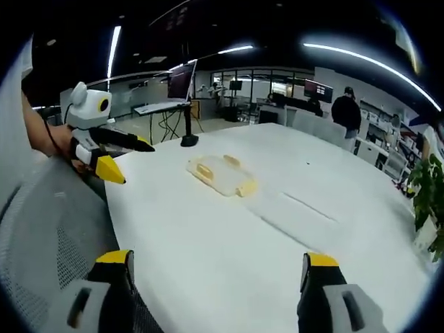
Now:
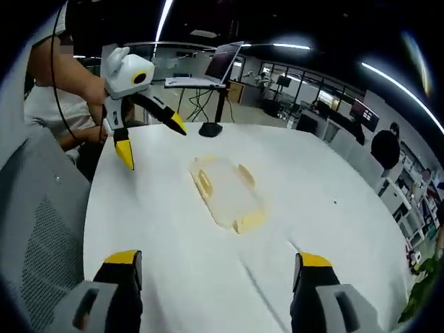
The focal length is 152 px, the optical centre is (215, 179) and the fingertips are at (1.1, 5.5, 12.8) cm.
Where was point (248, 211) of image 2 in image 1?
[243, 182]
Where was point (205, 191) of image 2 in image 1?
[207, 177]
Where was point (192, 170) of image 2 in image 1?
[189, 168]
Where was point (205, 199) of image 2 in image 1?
[207, 183]
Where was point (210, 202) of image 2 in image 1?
[213, 183]
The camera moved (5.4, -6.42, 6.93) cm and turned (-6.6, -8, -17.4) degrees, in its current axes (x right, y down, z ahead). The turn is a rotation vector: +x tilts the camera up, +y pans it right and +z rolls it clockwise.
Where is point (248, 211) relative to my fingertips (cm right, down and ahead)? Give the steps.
Match in image 1: (243, 182)
Lens distortion: small
Corrected for the turn = (243, 182) rotated by (6.6, 8, 17.4) degrees = (266, 176)
Parallax in y = 176 - 211 = -35 px
Pixels from centre = 176 - 179 = -3 px
Depth = (focal length * move down - pixels from centre * move ahead) / parallax = (152 * (-6.42) - (-3) * 6.93) / (-35) = (-975.84 - (-20.79)) / (-35) = -955.05 / (-35) = 27.3 cm
Right of the camera ~ 6.0 cm
Down from the camera ~ 5.9 cm
From the fingertips = (right, down, depth) - fingertips = (6.0, 5.9, 27.3) - (1.1, 5.5, 12.8) = (4.9, 0.4, 14.5) cm
Would closing now pinch that exact spot? no
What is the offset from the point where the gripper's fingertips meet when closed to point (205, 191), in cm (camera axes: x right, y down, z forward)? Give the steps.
Match in image 1: (207, 177)
Lens distortion: small
Corrected for the turn = (207, 177) rotated by (6.6, 8, 17.4) degrees = (232, 160)
Parallax in y = 160 - 191 = -31 px
Pixels from centre = 160 - 179 = -19 px
Depth = (focal length * move down - pixels from centre * move ahead) / parallax = (152 * (-6.42) - (-19) * 6.93) / (-31) = (-975.84 - (-131.67)) / (-31) = -844.17 / (-31) = 27.2 cm
Right of the camera = (x - centre x) * depth / focal length = (205 - 215) * 27.2 / 152 = -1.8 cm
Down from the camera = (y - centre y) * depth / focal length = (191 - 179) * 27.2 / 152 = 2.1 cm
From the fingertips = (right, down, depth) - fingertips = (-1.8, 2.1, 27.2) - (1.1, 5.5, 12.8) = (-2.9, -3.4, 14.4) cm
Would closing now pinch that exact spot? no
